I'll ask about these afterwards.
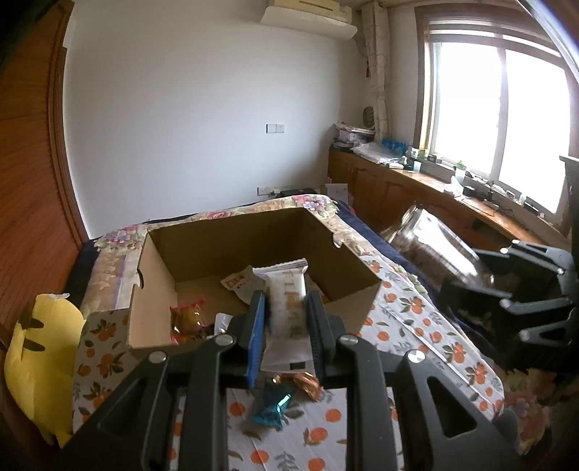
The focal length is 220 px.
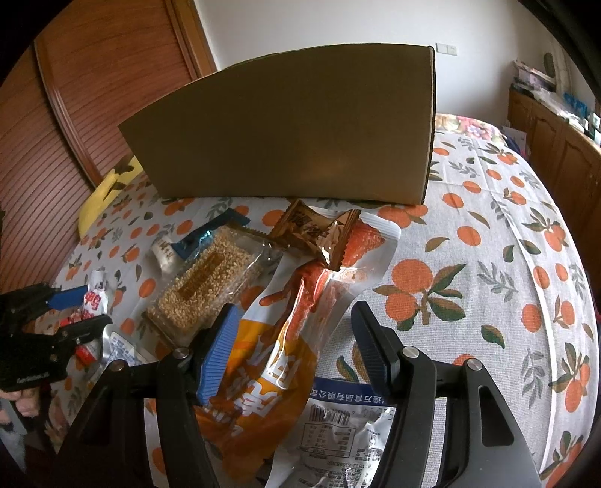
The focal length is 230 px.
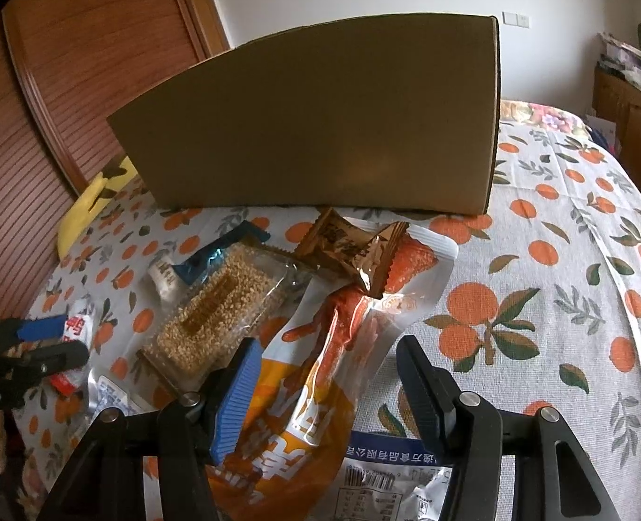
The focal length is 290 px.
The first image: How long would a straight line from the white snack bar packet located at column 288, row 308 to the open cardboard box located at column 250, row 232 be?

12.3 inches

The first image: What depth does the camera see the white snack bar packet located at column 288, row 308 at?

4.3 inches

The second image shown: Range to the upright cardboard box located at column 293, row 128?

5.7 inches

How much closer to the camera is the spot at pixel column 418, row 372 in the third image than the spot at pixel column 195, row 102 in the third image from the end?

53.0 inches

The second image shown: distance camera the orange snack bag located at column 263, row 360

4.0 inches

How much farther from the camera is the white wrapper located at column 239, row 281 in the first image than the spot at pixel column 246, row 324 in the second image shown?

11.3 inches

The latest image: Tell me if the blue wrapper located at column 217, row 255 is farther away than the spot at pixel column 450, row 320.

yes

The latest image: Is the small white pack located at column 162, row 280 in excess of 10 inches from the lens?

no

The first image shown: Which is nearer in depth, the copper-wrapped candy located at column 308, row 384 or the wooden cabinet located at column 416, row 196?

the copper-wrapped candy

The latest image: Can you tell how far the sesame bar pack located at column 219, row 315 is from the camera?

5.2 inches

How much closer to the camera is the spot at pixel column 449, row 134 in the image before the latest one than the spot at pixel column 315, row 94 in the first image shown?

60.0 inches

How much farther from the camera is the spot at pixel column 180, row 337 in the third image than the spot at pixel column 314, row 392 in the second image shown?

1.3 inches

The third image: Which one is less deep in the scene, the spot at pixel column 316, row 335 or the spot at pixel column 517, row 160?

the spot at pixel column 316, row 335

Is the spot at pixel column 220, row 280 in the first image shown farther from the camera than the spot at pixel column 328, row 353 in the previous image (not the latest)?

yes

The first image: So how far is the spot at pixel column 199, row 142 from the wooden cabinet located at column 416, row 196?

67.5 inches

